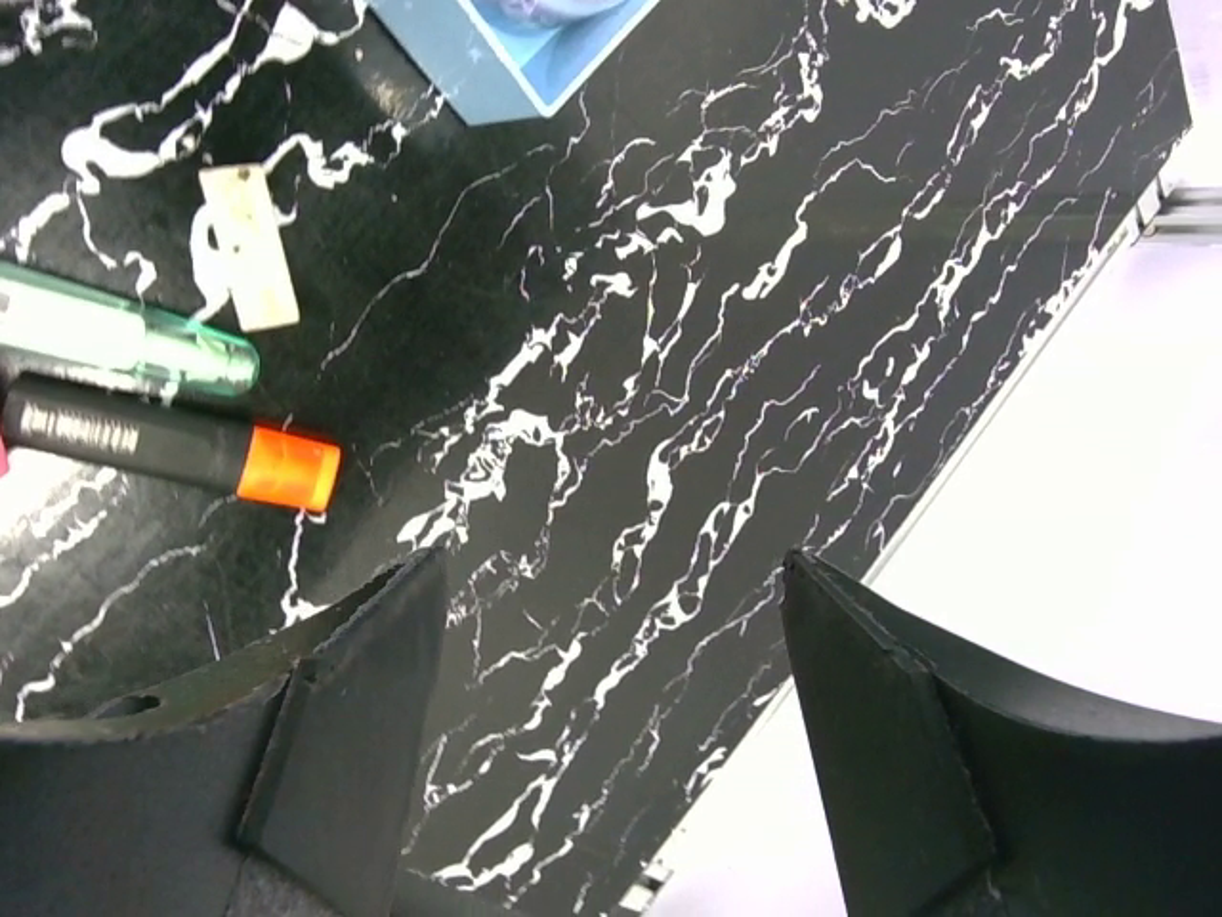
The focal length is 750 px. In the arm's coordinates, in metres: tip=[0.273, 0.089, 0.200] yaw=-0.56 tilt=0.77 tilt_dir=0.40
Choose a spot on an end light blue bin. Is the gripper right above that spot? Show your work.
End light blue bin: at (499, 75)
Spot straight below the gripper: (389, 408)
Gap right in the image ~ 0.030 m
Gap up in the image ~ 0.117 m
Image right, in the arm's axes = (cos(yaw), sin(yaw)) = (cos(-0.56), sin(-0.56)) = (0.847, -0.531)
Image up, in the arm's axes = (-sin(yaw), cos(yaw)) = (0.531, 0.847)
Move = gap right * image right + gap up * image up = 0.030 * (0.847, -0.531) + 0.117 * (0.531, 0.847) = (0.088, 0.083) m
Target = tip + move = (0.273, 0.089) + (0.088, 0.083) = (0.361, 0.172) m
Length of the move = sqrt(0.088**2 + 0.083**2) = 0.121 m
Lined up (within 0.02 m)? 0.121 >= 0.02, so no
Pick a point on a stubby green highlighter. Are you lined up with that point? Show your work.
Stubby green highlighter: at (62, 319)
Spot straight below the gripper: (389, 408)
Gap right in the image ~ -0.104 m
Gap up in the image ~ 0.042 m
Image right, in the arm's axes = (cos(yaw), sin(yaw)) = (cos(-0.56), sin(-0.56)) = (0.847, -0.531)
Image up, in the arm's axes = (-sin(yaw), cos(yaw)) = (0.531, 0.847)
Move = gap right * image right + gap up * image up = -0.104 * (0.847, -0.531) + 0.042 * (0.531, 0.847) = (-0.066, 0.091) m
Target = tip + move = (0.273, 0.089) + (-0.066, 0.091) = (0.207, 0.180) m
Length of the move = sqrt((-0.066)**2 + 0.091**2) = 0.112 m
Lined up (within 0.02 m)? 0.112 >= 0.02, so no
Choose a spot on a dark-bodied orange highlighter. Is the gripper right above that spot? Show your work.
Dark-bodied orange highlighter: at (249, 459)
Spot straight below the gripper: (389, 408)
Gap right in the image ~ -0.056 m
Gap up in the image ~ -0.010 m
Image right, in the arm's axes = (cos(yaw), sin(yaw)) = (cos(-0.56), sin(-0.56)) = (0.847, -0.531)
Image up, in the arm's axes = (-sin(yaw), cos(yaw)) = (0.531, 0.847)
Move = gap right * image right + gap up * image up = -0.056 * (0.847, -0.531) + (-0.010) * (0.531, 0.847) = (-0.053, 0.021) m
Target = tip + move = (0.273, 0.089) + (-0.053, 0.021) = (0.220, 0.110) m
Length of the move = sqrt((-0.053)**2 + 0.021**2) = 0.057 m
Lined up (within 0.02 m)? 0.057 >= 0.02, so no
